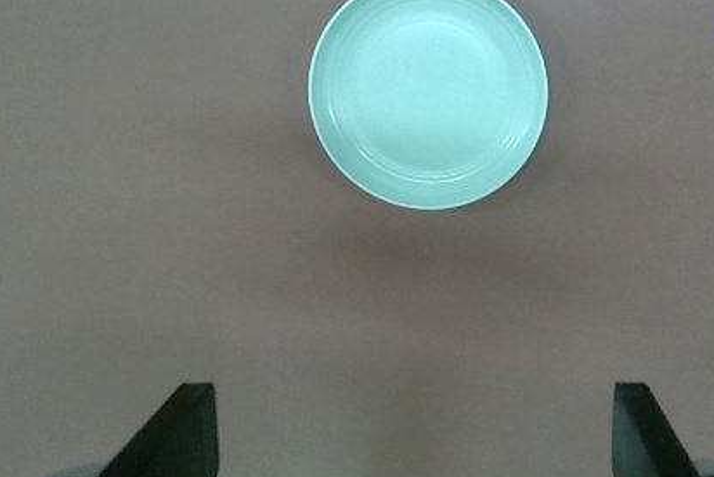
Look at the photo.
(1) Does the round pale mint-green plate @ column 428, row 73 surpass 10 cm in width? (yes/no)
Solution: Yes
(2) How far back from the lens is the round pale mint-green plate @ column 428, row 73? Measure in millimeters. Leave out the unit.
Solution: 568
